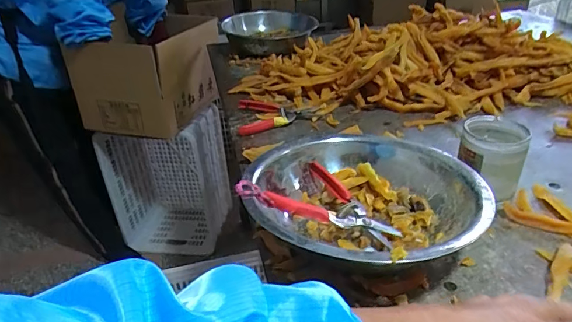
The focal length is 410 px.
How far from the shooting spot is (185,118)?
1314 mm

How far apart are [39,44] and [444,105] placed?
1094 millimetres

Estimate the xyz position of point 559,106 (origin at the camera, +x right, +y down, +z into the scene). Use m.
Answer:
(0.549, -0.110, 0.815)

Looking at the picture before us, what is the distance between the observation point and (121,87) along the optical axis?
46.51 inches

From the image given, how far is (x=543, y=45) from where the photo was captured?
904mm

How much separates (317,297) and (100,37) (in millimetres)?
1104

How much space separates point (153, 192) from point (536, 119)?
147.9cm

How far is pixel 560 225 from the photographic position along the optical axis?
0.493 meters

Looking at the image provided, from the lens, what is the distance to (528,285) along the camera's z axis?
16.51 inches

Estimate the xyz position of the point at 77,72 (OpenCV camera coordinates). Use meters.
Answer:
(-0.611, -0.259, 1.188)

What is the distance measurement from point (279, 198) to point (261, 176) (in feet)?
0.202

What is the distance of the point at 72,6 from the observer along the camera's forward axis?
1.024 m

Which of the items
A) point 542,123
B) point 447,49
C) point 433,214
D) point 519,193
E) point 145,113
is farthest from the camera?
point 145,113

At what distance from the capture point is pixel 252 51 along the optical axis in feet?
3.830

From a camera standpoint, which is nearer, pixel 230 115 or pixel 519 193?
pixel 519 193

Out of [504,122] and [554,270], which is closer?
[554,270]

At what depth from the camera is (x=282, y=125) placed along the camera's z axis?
0.781 metres

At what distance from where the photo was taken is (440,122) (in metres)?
0.773

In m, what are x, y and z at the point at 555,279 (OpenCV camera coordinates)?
(0.274, 0.120, 0.412)

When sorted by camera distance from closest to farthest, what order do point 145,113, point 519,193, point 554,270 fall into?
1. point 554,270
2. point 519,193
3. point 145,113

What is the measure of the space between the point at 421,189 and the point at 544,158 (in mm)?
270

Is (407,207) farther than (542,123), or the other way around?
(542,123)

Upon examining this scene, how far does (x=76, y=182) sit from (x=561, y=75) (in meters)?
1.495
